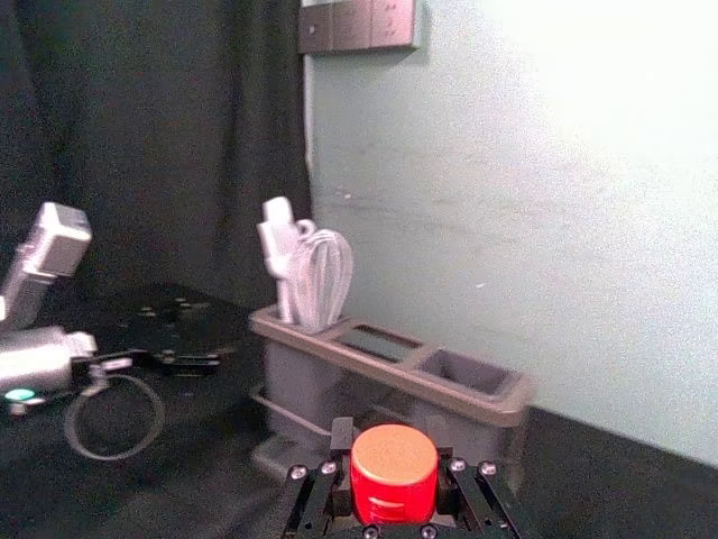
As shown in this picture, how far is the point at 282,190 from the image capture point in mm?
1006

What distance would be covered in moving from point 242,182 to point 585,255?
69.7 centimetres

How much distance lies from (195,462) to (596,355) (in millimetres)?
692

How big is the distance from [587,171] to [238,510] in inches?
27.76

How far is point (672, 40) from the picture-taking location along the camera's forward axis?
0.63 metres

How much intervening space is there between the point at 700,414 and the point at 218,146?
101.0 centimetres

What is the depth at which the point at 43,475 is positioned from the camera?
1.375 feet

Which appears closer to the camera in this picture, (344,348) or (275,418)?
(344,348)

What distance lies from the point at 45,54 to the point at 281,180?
46.3cm

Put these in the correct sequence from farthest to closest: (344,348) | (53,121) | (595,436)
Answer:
(53,121) > (595,436) > (344,348)

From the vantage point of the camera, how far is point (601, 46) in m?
0.68

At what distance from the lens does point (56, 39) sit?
2.307ft

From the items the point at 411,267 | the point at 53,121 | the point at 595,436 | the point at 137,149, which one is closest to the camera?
the point at 595,436

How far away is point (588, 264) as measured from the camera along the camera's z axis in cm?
76.4

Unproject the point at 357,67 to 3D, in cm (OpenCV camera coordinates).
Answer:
(-0.1, -41.8, 90.9)

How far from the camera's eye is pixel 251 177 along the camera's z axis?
0.97 metres

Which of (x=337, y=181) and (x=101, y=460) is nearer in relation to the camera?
(x=101, y=460)

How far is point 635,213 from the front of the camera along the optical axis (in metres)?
0.71

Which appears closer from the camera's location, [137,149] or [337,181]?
[137,149]

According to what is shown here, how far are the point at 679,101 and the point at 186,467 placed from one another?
808mm

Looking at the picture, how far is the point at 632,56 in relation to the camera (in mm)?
660

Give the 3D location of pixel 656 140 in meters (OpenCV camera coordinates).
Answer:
(0.457, -0.198, 0.669)

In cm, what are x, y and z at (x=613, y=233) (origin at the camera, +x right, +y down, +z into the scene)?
(42.6, -6.2, 73.3)
